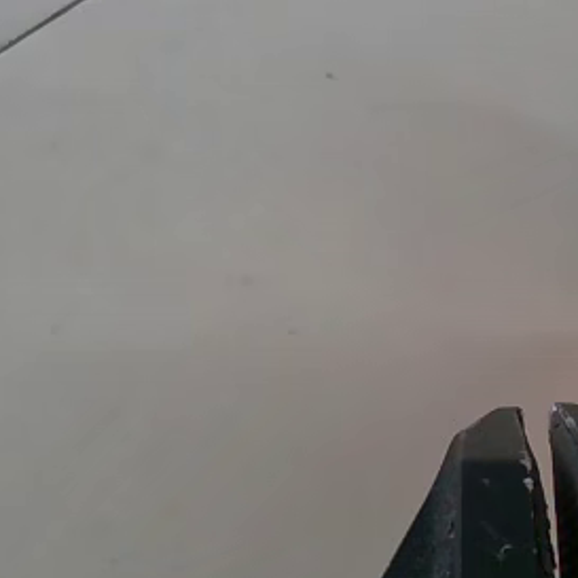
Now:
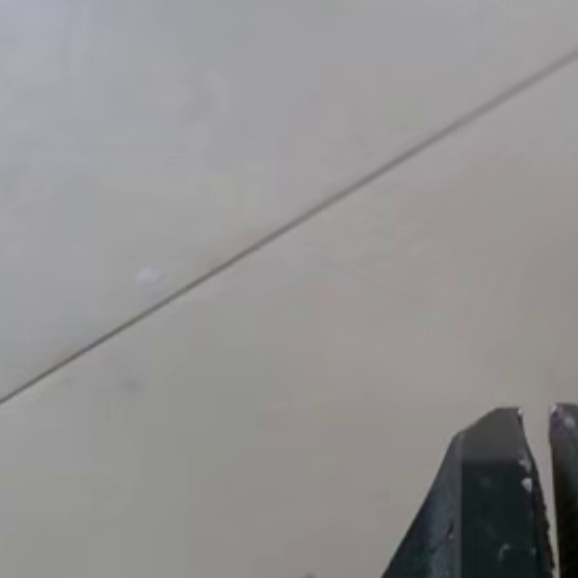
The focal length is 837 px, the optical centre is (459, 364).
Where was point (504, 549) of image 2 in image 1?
on the gripper
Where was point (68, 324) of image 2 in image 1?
out of view
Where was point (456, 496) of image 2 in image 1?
on the gripper
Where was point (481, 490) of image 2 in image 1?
on the gripper
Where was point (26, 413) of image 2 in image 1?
out of view
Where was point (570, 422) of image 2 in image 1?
on the gripper
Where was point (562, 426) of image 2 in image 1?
on the gripper
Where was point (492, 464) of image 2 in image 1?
on the gripper
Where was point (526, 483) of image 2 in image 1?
on the gripper
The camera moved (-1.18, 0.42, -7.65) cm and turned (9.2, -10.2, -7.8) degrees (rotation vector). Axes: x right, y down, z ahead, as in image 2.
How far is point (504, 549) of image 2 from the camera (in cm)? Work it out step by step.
Match in image 1: it moves with the camera, so can't triangulate
Depth ≈ 6.7 cm
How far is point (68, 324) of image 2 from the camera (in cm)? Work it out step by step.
Match in image 1: out of view, so can't triangulate
Depth ≈ 20.0 cm
